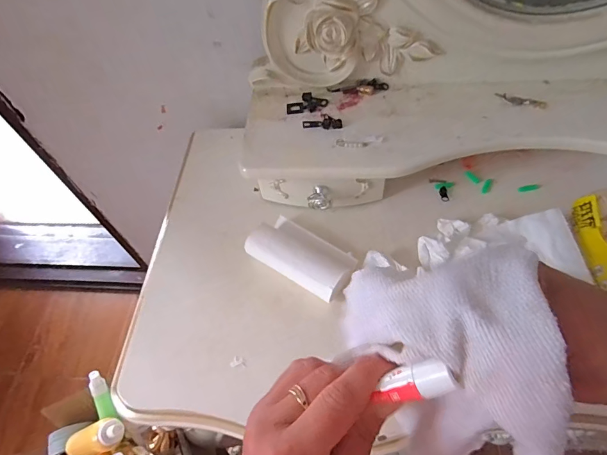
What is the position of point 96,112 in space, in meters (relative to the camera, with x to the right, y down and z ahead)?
(-0.387, -0.214, 0.736)

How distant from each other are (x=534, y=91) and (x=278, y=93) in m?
0.340

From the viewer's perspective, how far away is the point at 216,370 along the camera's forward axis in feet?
1.413

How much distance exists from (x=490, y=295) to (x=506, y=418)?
2.05 inches

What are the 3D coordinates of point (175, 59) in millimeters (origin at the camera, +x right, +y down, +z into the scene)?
(-201, -265, 619)

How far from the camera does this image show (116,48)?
0.629m

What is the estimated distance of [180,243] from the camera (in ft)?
1.768

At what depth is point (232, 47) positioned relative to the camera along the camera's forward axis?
22.92 inches

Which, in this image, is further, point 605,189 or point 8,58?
point 8,58

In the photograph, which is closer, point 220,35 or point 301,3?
point 301,3

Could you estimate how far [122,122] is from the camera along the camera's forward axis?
0.742 metres

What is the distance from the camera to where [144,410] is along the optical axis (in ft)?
1.358

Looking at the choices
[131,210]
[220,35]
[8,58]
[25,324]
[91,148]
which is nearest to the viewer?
[220,35]

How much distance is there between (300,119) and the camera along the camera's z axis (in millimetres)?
499

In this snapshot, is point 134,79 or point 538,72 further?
point 134,79

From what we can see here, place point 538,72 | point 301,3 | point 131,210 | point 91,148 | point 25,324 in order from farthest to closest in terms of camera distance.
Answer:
point 25,324 > point 131,210 > point 91,148 > point 538,72 > point 301,3

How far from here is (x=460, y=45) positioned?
46.8cm

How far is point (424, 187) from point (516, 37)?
20.7 centimetres

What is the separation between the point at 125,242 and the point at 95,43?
0.565 m

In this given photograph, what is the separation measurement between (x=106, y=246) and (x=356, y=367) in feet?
4.872

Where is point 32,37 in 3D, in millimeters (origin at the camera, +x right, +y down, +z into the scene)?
(-425, -298, 625)

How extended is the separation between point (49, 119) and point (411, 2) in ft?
2.254

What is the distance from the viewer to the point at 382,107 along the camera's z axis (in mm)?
506
